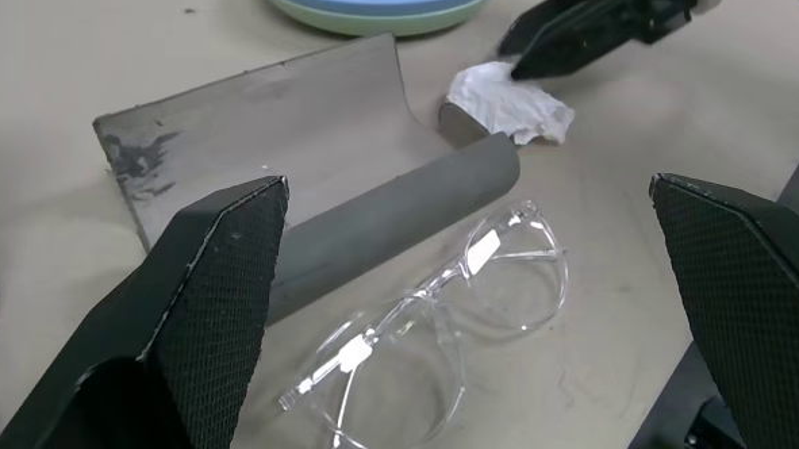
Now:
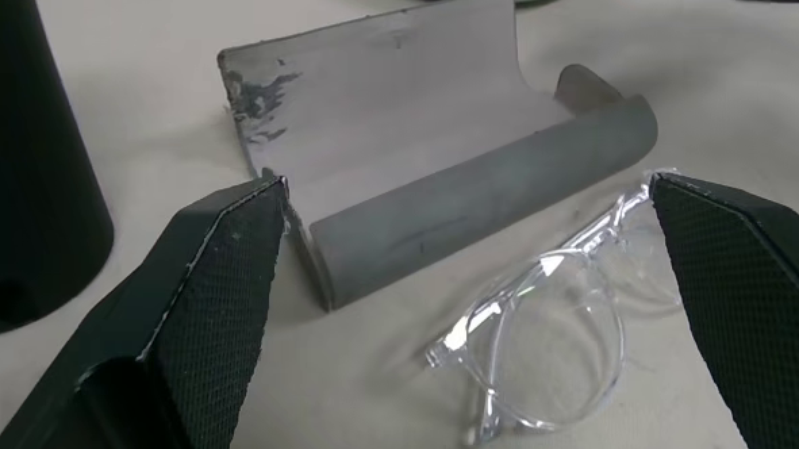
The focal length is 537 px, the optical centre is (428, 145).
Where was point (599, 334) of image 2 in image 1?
[450, 363]
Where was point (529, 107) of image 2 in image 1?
[413, 143]
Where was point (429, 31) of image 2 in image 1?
[310, 80]
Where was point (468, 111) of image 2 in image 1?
[355, 151]
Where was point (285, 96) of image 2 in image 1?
[168, 154]
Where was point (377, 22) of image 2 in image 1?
[256, 76]
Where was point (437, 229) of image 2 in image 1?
[298, 277]
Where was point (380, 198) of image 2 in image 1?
hidden
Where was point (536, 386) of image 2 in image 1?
[385, 417]
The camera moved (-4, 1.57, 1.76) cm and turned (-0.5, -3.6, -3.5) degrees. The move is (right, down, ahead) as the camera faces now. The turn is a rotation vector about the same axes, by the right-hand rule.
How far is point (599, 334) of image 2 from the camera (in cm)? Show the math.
Match in image 1: (450, 363)
Lens distortion: small
Corrected for the turn = (450, 363) rotated by (0.5, 3.6, 3.5) degrees = (471, 360)
Parallax in x = 471 - 599 = -128 px
Pixels from centre = 471 - 428 = 43 px
Depth = (focal length * move right - pixels from centre * move ahead) / parallax = (537 * (-4) - 43 * 1.76) / (-128) = (-2148 - 75.68) / (-128) = -2223.68 / (-128) = 17.4 cm
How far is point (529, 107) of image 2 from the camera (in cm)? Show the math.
Match in image 1: (413, 143)
Lens distortion: small
Corrected for the turn = (413, 143) rotated by (0.5, 3.6, 3.5) degrees = (447, 138)
Parallax in x = 447 - 529 = -82 px
Pixels from centre = 447 - 428 = 19 px
Depth = (focal length * move right - pixels from centre * move ahead) / parallax = (537 * (-4) - 19 * 1.76) / (-82) = (-2148 - 33.44) / (-82) = -2181.44 / (-82) = 26.6 cm
